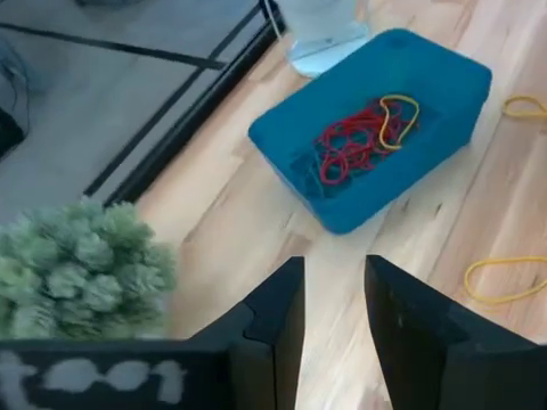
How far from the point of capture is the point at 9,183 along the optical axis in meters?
2.256

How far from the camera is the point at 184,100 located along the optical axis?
2107 mm

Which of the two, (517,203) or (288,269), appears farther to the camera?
(517,203)

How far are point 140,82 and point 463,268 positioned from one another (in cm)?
245.9

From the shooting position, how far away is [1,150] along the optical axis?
2.432m

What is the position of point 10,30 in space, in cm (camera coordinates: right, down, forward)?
(-246.6, -165.0, 369.0)

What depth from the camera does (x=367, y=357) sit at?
0.263 meters

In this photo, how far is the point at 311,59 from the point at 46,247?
36.0cm

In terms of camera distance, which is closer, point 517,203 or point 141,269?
point 141,269

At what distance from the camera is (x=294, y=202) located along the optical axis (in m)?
0.365

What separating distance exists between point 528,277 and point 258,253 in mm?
221

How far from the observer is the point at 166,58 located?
243.8 cm

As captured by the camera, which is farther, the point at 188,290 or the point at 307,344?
the point at 188,290

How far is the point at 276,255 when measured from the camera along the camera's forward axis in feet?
1.110

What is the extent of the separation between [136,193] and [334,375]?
30.4 cm

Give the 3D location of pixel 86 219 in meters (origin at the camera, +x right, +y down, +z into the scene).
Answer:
(-0.130, 0.010, 0.268)

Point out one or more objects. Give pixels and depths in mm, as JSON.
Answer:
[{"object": "teal bin", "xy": [376, 119], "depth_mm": 372}]

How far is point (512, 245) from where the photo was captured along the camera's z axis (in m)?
0.269
